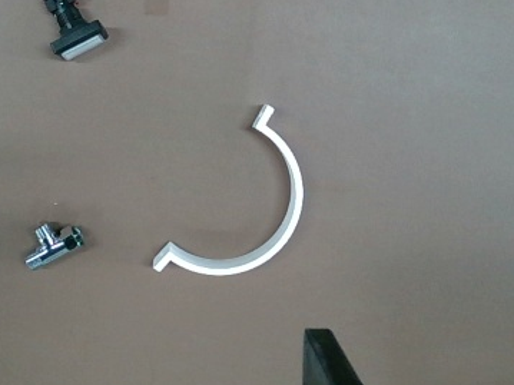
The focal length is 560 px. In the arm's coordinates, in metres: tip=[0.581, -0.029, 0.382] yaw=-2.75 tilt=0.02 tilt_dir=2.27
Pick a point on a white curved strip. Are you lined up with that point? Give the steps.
White curved strip: at (171, 254)
Spot straight below the gripper: (165, 156)
Gap right in the picture ≈ 0.004 m
Gap up in the picture ≈ -0.093 m
Picture right, in the arm's axes = (cos(yaw), sin(yaw)) = (cos(-2.75), sin(-2.75)) = (-0.924, -0.382)
Picture up, in the arm's axes = (-sin(yaw), cos(yaw)) = (0.382, -0.924)
Move = gap right × picture right + gap up × picture up = 0.004 × (-0.924, -0.382) + (-0.093) × (0.382, -0.924) = (-0.039, 0.084) m
Goal = tip + move = (0.581, -0.029) + (-0.039, 0.084) = (0.542, 0.055) m
Length of the move = √((-0.039)² + 0.084²) = 0.093 m
Lined up (within 0.02 m)? 0.093 ≥ 0.02, so no
